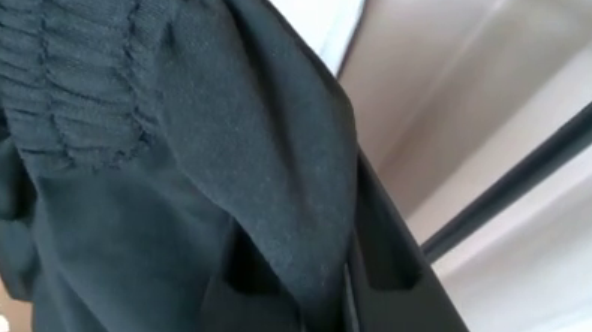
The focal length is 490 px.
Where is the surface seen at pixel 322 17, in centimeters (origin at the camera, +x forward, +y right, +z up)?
(59.8, 3.2, 18.4)

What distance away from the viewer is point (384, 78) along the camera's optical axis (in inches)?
26.05

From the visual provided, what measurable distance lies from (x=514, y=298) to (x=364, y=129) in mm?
323

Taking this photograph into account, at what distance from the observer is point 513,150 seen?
54.8 cm

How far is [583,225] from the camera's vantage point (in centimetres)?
60.4

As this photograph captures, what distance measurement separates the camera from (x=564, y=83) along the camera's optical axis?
48.1 centimetres

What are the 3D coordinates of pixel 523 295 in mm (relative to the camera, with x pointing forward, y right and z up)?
(692, 315, -180)

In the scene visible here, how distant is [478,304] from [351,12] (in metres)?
0.494

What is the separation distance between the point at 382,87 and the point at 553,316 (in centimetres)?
37.4

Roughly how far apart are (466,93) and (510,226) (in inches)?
8.79

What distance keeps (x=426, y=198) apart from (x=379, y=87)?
167mm

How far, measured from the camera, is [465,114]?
617mm

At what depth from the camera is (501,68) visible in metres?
0.556

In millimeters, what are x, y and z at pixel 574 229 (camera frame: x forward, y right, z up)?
(615, 342, -78)

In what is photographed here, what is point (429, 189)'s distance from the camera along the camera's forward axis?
68.6cm

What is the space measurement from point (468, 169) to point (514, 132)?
8.4 cm

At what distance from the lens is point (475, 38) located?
58.9cm

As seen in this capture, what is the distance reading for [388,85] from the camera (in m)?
0.674
